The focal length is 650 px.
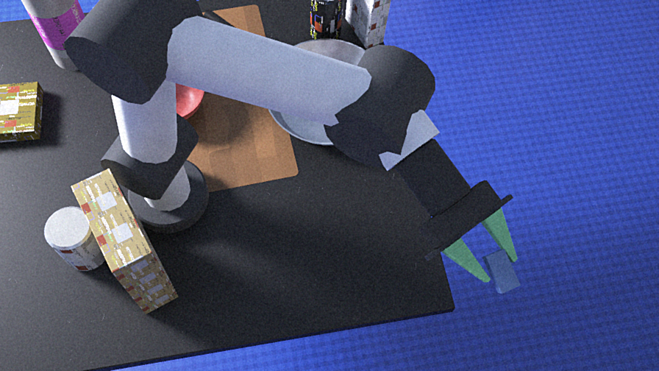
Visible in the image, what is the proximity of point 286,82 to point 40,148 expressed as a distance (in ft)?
2.206

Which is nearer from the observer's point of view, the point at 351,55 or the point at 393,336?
the point at 351,55

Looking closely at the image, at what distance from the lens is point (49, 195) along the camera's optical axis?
1.164 m

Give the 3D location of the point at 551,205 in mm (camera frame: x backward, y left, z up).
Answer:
(-2164, -736, -67)

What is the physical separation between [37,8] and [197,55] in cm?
57.1

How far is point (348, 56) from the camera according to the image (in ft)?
4.254

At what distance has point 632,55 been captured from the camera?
245.3 centimetres

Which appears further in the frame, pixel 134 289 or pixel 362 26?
pixel 362 26

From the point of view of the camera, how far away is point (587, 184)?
2205 mm

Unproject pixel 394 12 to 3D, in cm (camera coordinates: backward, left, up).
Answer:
(-249.2, -24.9, 65.9)

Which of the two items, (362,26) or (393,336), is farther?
(393,336)

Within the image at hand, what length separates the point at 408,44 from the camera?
7.969 feet

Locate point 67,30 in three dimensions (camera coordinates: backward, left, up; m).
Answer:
(-1.184, 0.476, 0.281)

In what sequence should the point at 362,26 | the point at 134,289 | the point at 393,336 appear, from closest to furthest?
the point at 134,289 < the point at 362,26 < the point at 393,336

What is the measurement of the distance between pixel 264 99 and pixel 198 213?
43.8 centimetres

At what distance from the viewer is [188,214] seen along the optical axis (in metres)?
1.122

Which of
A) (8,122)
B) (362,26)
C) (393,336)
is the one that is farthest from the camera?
(393,336)

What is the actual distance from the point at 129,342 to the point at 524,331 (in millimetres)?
1310

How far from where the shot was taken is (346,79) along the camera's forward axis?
765mm

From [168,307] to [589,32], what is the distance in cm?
204.6

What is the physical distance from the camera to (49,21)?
3.777 feet

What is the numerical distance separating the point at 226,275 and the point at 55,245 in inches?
10.90

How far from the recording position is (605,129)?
2.304 m
